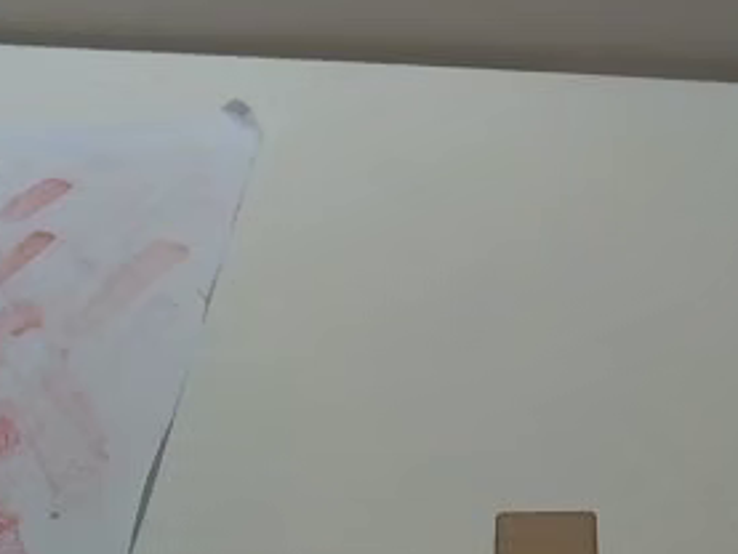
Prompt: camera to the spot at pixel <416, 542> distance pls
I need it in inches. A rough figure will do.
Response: Roughly 9 in from the viewpoint.

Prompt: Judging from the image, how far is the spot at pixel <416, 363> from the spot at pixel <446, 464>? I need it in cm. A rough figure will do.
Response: Looks like 3 cm.

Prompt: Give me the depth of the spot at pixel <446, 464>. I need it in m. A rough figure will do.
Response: 0.25 m.

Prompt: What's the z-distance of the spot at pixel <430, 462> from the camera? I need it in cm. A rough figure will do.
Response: It's 25 cm away.

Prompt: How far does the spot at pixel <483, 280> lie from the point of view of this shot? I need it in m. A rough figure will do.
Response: It's roughly 0.29 m from the lens.

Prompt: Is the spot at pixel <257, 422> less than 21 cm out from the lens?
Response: no

